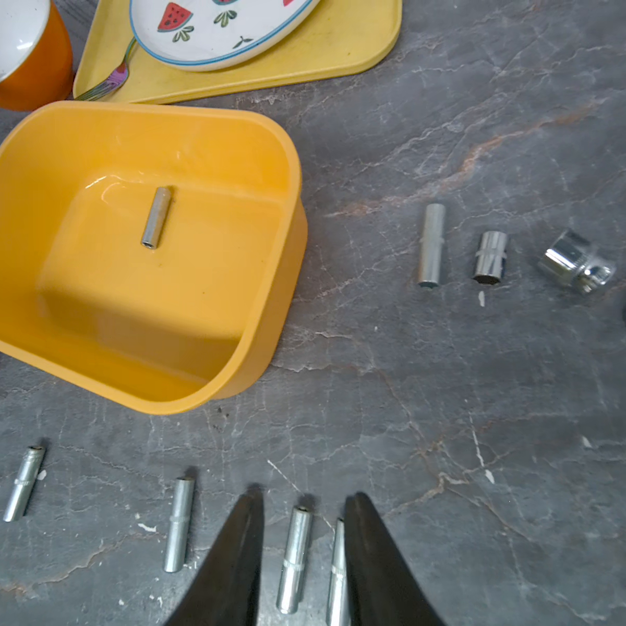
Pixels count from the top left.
Question: which one's closer to the fingertips, the long steel socket located at (185, 483) or the deep yellow-orange tub located at (157, 327)?
Answer: long steel socket

Question: The yellow tray located at (345, 37) right of hand?
Answer: yes

Question: To place the deep yellow-orange tub located at (157, 327) at the yellow tray located at (345, 37), would a person move it down or up in the picture?
Answer: up

Question: Would a 20 centimeters forward shift leave the gripper's fingertips beyond the yellow tray located at (345, 37)?
Answer: no

